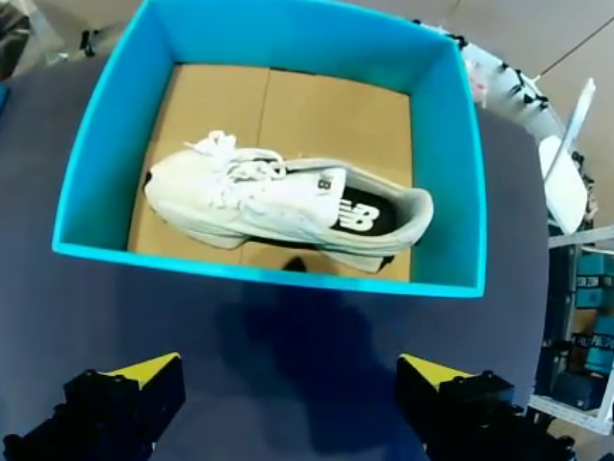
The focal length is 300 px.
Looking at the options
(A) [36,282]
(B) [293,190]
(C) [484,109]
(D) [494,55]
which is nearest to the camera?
(B) [293,190]

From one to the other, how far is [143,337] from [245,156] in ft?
0.803

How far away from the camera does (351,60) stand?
35.2 centimetres

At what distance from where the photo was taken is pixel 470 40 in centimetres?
140.7

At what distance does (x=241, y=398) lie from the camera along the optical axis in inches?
12.19

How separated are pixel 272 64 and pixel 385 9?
58.25 inches

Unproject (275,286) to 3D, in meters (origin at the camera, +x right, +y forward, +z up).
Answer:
(-0.037, 0.339, -0.064)

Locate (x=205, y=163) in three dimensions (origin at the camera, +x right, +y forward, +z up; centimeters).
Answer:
(-9.8, 27.5, 6.7)

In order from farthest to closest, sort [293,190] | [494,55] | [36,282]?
[494,55]
[36,282]
[293,190]

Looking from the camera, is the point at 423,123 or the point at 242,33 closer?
the point at 242,33

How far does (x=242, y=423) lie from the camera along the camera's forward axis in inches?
11.95

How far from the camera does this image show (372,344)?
34.4 centimetres

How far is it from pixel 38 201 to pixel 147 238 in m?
0.212

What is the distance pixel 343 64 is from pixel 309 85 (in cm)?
5.7

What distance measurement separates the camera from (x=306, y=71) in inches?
15.13

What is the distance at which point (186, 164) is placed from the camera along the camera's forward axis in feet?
0.909

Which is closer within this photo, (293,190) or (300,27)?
(293,190)

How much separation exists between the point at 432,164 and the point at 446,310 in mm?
194

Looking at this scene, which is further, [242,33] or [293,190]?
[242,33]

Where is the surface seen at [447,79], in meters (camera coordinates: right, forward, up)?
(0.171, 0.298, 0.184)

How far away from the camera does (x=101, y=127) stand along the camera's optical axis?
221 mm

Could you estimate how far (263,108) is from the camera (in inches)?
14.58

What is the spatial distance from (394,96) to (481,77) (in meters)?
1.419
